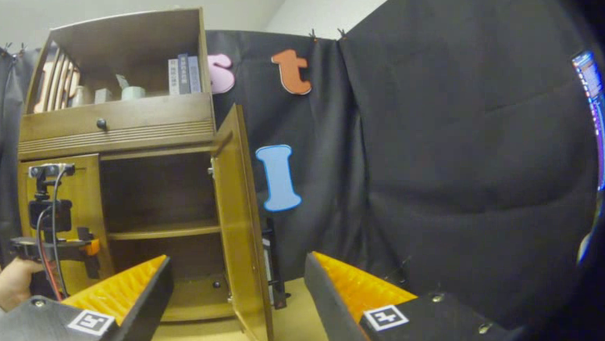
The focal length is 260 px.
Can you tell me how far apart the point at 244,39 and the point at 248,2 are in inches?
69.28

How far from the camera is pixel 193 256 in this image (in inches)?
33.29

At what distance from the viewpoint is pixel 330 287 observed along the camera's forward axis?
4.81 inches

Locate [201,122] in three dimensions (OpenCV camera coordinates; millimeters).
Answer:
(-248, -136, 574)

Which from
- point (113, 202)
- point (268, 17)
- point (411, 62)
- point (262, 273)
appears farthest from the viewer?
point (268, 17)

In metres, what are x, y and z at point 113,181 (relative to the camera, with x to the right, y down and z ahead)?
(-0.662, 0.055, 0.703)

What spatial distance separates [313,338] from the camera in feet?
1.778

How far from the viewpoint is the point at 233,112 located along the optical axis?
13.83 inches

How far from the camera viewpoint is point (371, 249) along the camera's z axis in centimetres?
119.1

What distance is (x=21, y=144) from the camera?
31.5 cm

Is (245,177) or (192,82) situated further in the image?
(192,82)

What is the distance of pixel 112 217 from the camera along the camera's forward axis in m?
0.692

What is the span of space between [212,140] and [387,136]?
0.852 meters

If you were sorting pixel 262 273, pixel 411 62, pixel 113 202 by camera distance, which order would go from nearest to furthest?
pixel 262 273 < pixel 113 202 < pixel 411 62

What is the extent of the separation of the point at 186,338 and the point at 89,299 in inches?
25.75

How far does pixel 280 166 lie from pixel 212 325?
0.767m

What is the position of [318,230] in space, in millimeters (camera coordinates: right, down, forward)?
(84, 305, 1110)

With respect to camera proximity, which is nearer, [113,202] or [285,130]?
[113,202]

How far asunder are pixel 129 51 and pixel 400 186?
1.339 m

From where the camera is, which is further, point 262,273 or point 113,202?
point 113,202

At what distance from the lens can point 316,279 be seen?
14.3 centimetres

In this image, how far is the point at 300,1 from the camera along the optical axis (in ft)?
6.502

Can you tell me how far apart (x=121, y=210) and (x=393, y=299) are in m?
0.920
